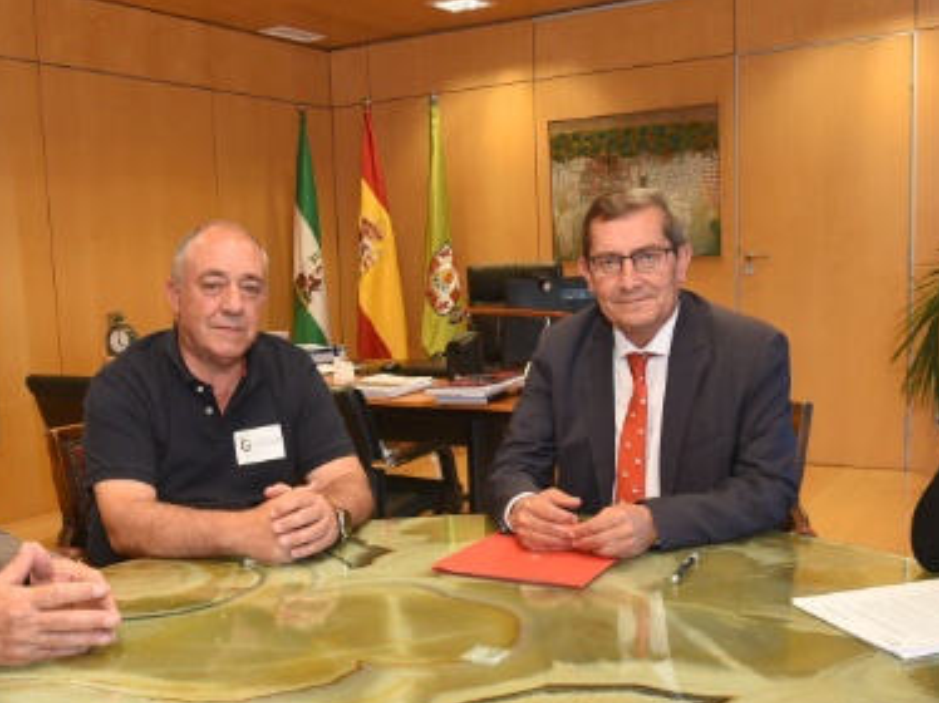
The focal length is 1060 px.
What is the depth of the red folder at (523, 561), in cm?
166.9
